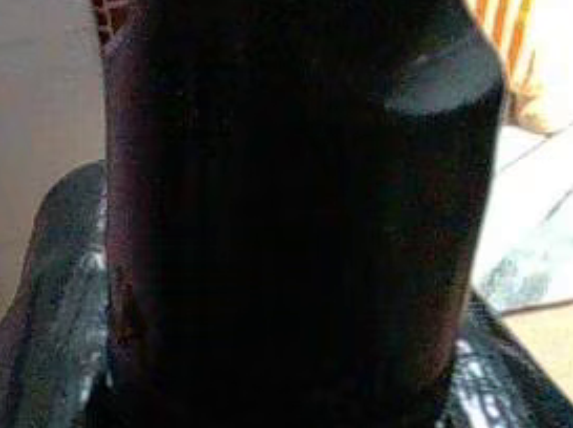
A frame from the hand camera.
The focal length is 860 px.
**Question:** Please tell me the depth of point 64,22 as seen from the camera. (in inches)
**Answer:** Approximately 29.7 inches.

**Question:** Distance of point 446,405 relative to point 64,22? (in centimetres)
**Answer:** Approximately 74.6 centimetres.

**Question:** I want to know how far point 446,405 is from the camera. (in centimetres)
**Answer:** Approximately 6.5 centimetres.

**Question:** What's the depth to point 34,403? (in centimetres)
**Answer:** Approximately 5.8 centimetres.

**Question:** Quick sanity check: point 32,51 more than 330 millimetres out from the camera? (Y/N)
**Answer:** Y.

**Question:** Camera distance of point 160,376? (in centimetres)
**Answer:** Approximately 5.7 centimetres.

